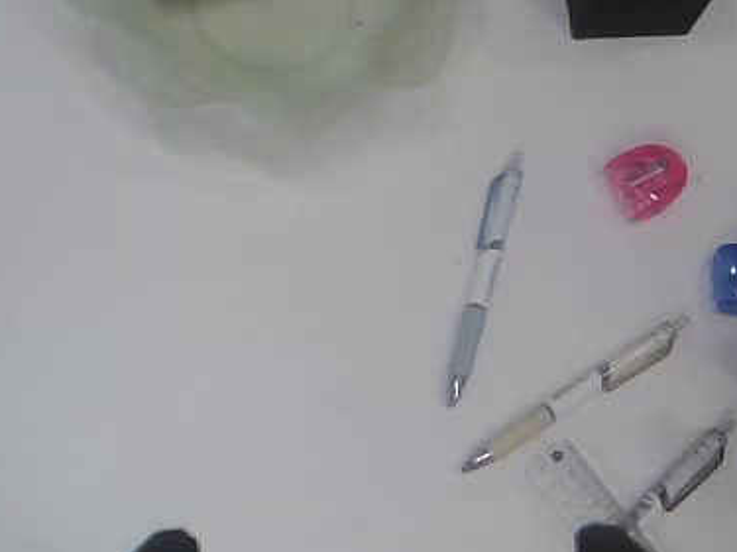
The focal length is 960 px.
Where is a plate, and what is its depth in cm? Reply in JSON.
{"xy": [356, 12], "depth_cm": 55.1}
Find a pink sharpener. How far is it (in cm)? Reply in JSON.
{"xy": [649, 177], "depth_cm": 52.6}
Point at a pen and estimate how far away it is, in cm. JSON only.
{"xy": [500, 199], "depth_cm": 52.2}
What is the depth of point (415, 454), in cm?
48.7
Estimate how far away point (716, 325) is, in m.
0.523
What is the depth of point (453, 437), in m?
0.492
